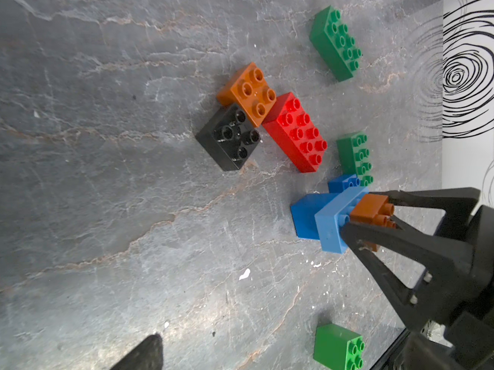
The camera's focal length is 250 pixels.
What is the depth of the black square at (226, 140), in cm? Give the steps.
Real size ~ 3.6 cm
Edges: (210, 155), (250, 120)
Size in the image = sqrt((250 - 210)**2 + (155 - 120)**2) = 53 px
Depth = focal length * real size / size in the image = 250 * 3.6 / 53 = 17.0 cm
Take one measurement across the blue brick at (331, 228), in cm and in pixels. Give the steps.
Real size ~ 5.9 cm
Edges: (323, 250), (347, 188)
Size in the image = sqrt((347 - 323)**2 + (250 - 188)**2) = 66 px
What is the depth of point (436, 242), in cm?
14.9
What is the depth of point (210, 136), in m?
0.16
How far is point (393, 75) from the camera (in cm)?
41.7
